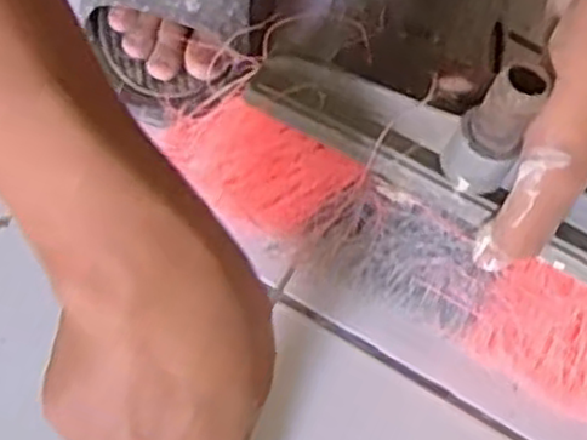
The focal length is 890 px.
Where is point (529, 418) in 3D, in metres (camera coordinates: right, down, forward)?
(0.129, 0.109, 0.495)

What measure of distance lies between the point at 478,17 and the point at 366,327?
180mm

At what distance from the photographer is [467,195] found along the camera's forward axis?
0.382 meters

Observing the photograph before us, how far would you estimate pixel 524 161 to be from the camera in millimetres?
347

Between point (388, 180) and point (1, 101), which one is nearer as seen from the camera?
point (1, 101)

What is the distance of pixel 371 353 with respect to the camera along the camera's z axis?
1.672 ft

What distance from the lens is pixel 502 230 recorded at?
0.364 m

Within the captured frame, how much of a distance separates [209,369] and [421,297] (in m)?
0.166

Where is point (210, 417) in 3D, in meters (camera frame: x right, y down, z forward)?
(-0.030, 0.072, 0.325)

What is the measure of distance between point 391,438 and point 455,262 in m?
0.136

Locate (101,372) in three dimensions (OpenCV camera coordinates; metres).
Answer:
(-0.069, 0.055, 0.320)

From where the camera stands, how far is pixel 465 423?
1.660 ft

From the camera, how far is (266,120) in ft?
1.348

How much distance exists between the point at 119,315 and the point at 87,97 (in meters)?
0.074

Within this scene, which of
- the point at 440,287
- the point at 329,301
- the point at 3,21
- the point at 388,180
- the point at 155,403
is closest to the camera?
the point at 3,21

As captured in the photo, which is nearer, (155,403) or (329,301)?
(155,403)

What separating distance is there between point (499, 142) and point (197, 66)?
0.684 feet

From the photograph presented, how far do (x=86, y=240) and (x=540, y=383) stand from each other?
268mm

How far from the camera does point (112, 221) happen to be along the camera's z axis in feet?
0.930

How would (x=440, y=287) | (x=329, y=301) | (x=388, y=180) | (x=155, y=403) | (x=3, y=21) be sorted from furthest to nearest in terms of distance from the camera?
(x=329, y=301) → (x=440, y=287) → (x=388, y=180) → (x=155, y=403) → (x=3, y=21)

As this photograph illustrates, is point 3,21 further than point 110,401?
No

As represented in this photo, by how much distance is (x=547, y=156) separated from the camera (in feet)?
1.116

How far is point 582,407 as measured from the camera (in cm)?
45.7
